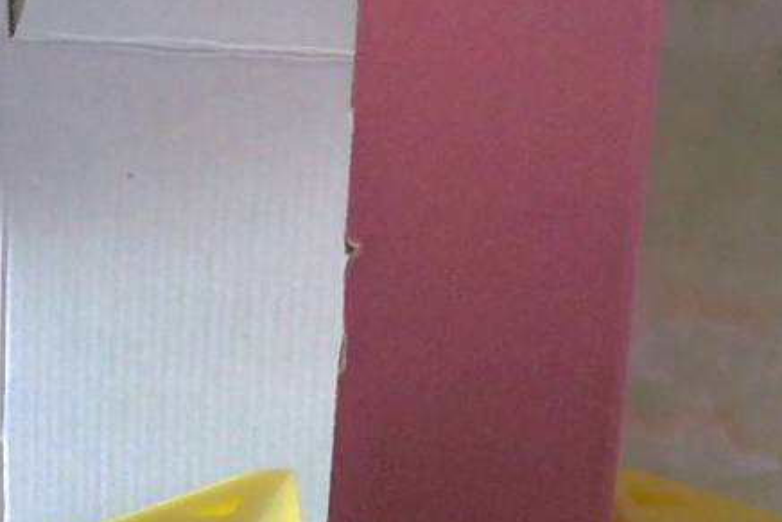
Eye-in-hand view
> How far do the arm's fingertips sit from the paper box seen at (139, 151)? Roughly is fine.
About 6 in.
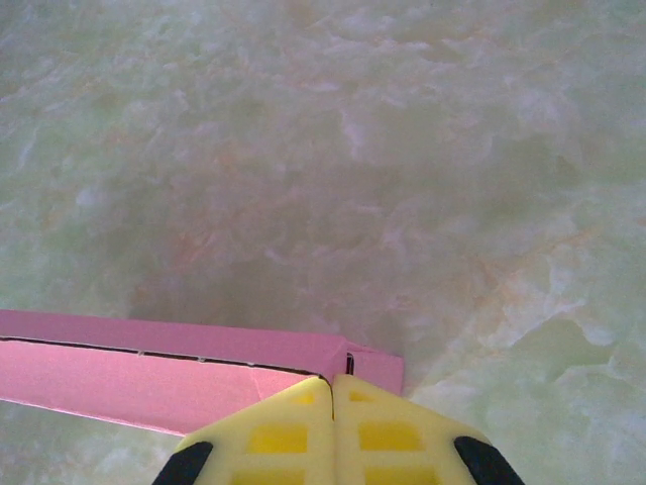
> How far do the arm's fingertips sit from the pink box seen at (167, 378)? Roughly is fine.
About 2 in.
